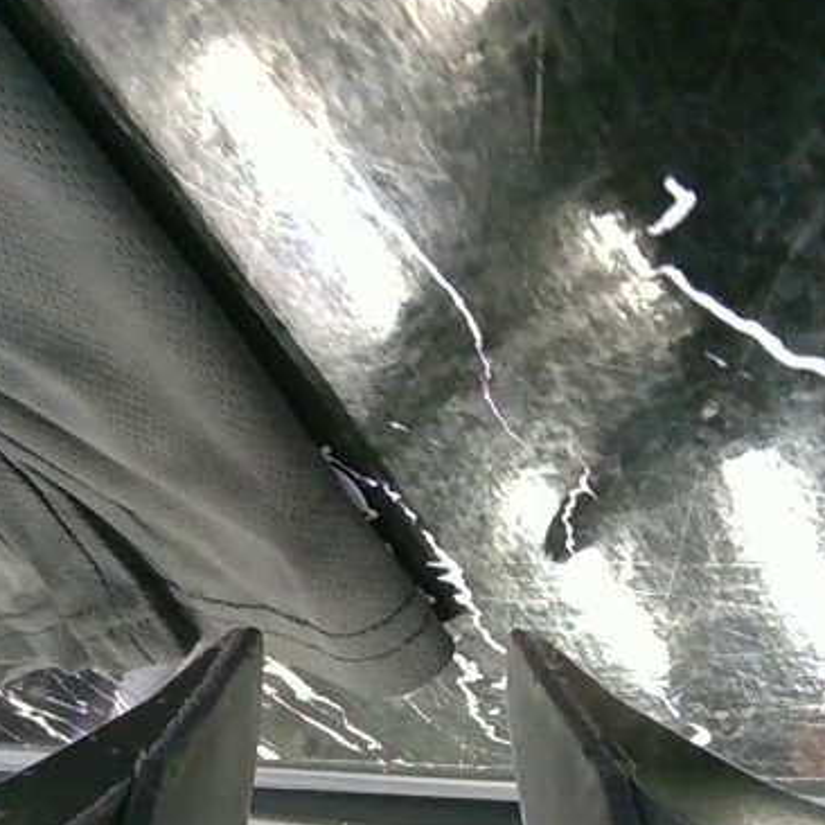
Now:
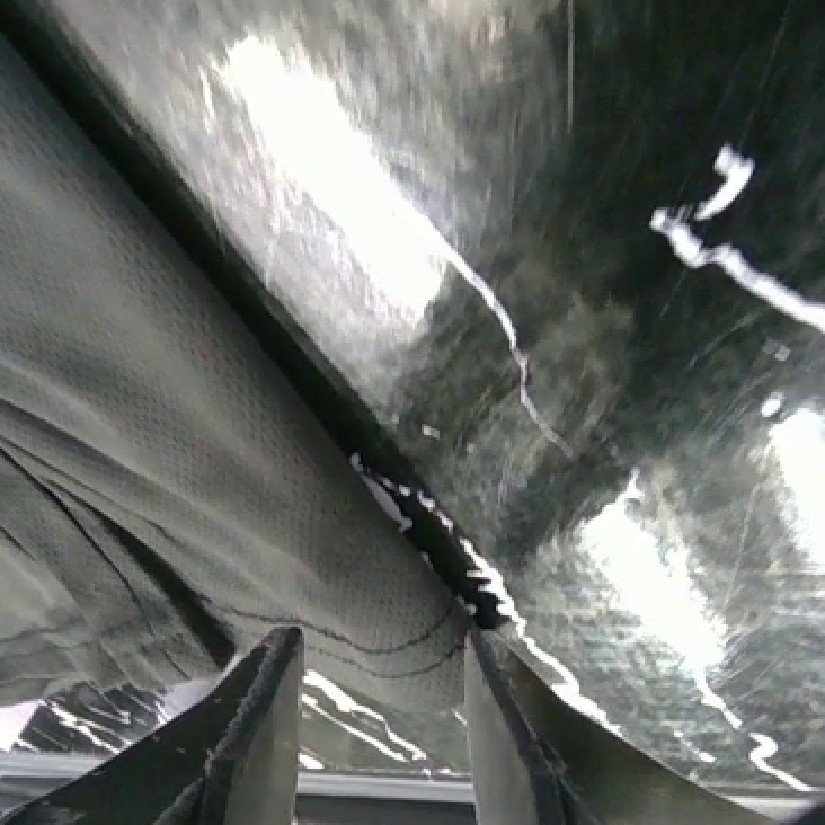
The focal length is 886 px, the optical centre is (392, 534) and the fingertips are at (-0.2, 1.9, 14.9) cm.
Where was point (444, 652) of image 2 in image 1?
[404, 637]
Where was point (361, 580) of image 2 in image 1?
[328, 566]
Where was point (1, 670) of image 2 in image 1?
out of view
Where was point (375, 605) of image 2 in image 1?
[340, 590]
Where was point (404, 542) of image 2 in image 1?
[370, 531]
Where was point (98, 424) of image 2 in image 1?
[78, 410]
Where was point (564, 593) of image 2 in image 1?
[518, 584]
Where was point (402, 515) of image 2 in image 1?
[368, 505]
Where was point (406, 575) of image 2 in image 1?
[371, 563]
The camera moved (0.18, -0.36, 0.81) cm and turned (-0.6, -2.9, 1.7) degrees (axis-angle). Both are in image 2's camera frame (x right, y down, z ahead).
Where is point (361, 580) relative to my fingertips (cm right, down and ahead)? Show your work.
Same point in image 1: (328, 566)
Lens distortion: small
Without the rotation = (328, 566) rotated by (0.6, 2.9, -1.7) degrees = (374, 558)
Parallax in y = 558 - 580 = -22 px
Pixels from centre = 558 - 534 = 24 px
Depth = (focal length × move down - pixels from centre × move ahead) / parallax = (886 × (-0.36) - 24 × 0.81) / (-22) = (-318.96 - 19.44) / (-22) = -338.4 / (-22) = 15.4 cm
Right of the camera = (x - centre x) × depth / focal length = (361 - 392) × 15.4 / 886 = -0.5 cm
Down from the camera = (y - centre y) × depth / focal length = (580 - 534) × 15.4 / 886 = 0.8 cm
From the fingertips = (right, down, depth) - fingertips = (-0.5, 0.8, 15.4) - (-0.2, 1.9, 14.9) = (-0.3, -1.1, 0.5) cm
If I closed now, would that point be between the fingertips? maybe
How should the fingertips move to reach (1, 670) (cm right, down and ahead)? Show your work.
Same point in image 1: out of view, so can't triangulate
Depth ≈ 27.6 cm
Right of the camera = (x - centre x) × depth / focal length = (1 - 392) × 27.6 / 886 = -12.2 cm
Down from the camera = (y - centre y) × depth / focal length = (670 - 534) × 27.6 / 886 = 4.2 cm
From the fingertips = (right, down, depth) - fingertips = (-12.2, 4.2, 27.6) - (-0.2, 1.9, 14.9) = (-12.0, 2.3, 12.7) cm
If I closed now, would that point be between the fingertips? no
